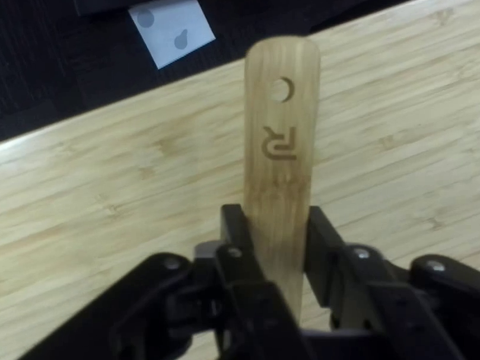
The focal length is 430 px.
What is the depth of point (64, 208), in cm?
19.4
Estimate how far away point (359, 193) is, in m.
0.22
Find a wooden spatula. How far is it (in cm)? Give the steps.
Pixel: (282, 63)
Edge pixels: (244, 176), (310, 177)
Size in the image = √((310 − 244)² + (177 − 176)²) = 66 px
True size ≈ 2.2 cm
Depth = focal length × true size ÷ size in the image = 430 × 2.2 ÷ 66 = 14.3 cm
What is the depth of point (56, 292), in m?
0.20
